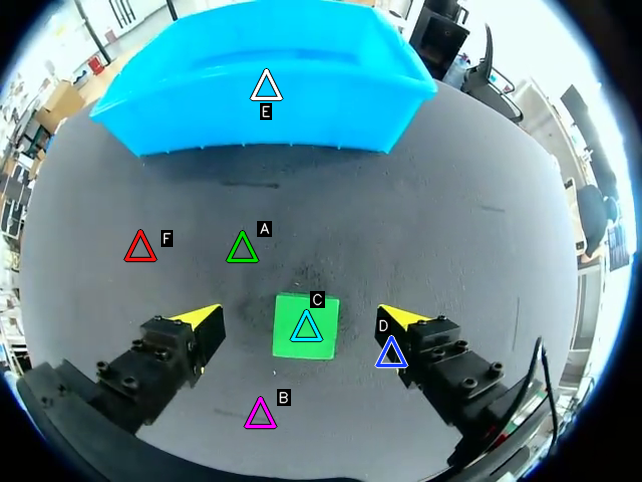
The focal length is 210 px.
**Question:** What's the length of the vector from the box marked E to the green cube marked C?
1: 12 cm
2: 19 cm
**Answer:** 1

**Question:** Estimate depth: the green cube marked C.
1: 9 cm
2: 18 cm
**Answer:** 1

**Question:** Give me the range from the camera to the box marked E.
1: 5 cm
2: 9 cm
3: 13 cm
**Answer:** 2

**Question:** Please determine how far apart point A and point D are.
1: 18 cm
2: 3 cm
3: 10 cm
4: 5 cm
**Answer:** 3

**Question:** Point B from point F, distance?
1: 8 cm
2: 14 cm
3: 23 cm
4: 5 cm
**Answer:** 2

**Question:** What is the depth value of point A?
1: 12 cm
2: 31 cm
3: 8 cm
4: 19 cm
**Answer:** 1

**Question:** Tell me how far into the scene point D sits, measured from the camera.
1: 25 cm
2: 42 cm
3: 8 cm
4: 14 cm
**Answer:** 3

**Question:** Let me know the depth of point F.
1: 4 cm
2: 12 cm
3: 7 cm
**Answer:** 2

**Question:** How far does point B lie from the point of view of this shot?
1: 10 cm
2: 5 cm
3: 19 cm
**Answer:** 1

